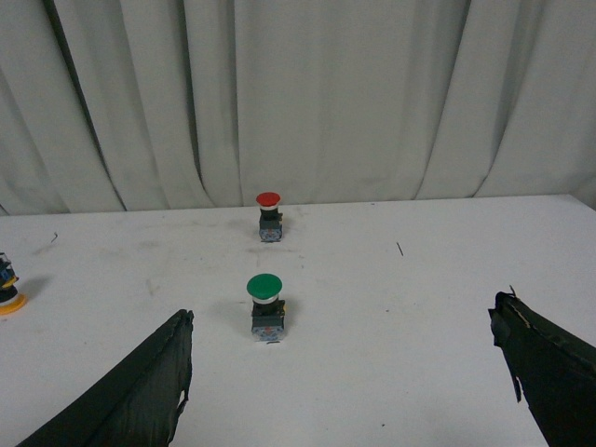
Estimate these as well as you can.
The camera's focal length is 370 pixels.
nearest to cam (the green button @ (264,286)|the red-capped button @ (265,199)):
the green button
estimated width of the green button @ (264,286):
3.7 centimetres
